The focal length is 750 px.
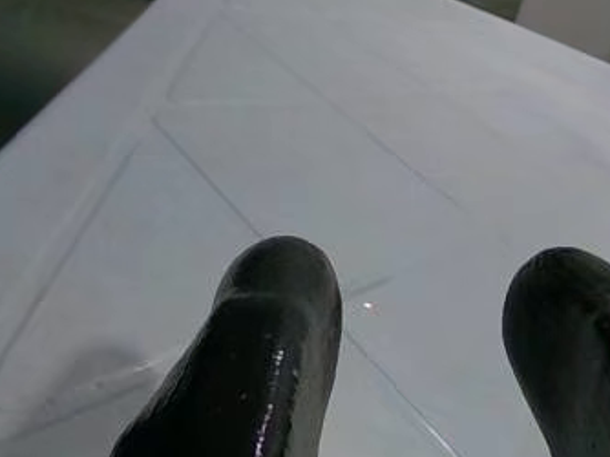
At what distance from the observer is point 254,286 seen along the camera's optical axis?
0.282 feet

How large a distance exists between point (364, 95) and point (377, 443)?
0.826ft

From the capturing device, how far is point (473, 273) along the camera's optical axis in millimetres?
265

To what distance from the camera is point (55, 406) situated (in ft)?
0.50

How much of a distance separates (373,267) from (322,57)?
0.22 metres

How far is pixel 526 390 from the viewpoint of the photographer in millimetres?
98

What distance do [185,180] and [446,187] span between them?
5.06 inches

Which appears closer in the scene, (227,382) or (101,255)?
(227,382)

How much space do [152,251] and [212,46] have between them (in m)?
0.19

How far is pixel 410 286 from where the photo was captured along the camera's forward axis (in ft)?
0.79

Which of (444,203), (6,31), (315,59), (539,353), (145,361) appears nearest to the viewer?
(539,353)

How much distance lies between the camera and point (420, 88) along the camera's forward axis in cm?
44.8

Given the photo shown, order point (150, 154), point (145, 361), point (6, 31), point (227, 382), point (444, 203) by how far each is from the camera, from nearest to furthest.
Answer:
point (227, 382) → point (145, 361) → point (150, 154) → point (444, 203) → point (6, 31)

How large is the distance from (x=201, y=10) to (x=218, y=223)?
22.5 centimetres

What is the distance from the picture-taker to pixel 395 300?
23.0 centimetres

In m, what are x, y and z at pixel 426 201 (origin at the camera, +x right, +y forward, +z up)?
(0.051, 0.305, 0.011)

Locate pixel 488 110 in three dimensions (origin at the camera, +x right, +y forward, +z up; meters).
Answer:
(0.117, 0.460, 0.075)

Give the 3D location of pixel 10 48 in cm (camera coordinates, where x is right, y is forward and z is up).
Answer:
(-36.7, 95.5, 22.6)

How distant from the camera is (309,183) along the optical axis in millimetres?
281

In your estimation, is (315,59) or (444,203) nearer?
(444,203)

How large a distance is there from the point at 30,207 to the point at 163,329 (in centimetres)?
5.5

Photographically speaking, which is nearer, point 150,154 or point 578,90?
point 150,154

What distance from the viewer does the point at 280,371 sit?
0.227 feet
